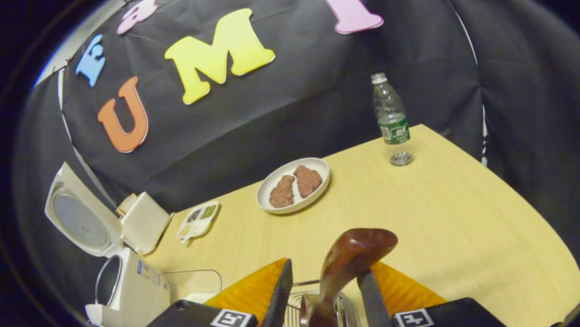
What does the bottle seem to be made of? The bottle seems to be made of clear plastic.
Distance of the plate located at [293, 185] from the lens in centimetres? 52.8
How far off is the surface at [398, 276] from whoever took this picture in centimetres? 9.4
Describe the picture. A gripper with orange fingers is at a light wooden table holding a plate of brown food, a bottle, a small divided dish and a white appliance with its lid open, with colorful letters on a black backdrop behind.
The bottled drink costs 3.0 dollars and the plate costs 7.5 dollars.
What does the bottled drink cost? 3.0 dollars
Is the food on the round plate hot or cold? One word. Unknown
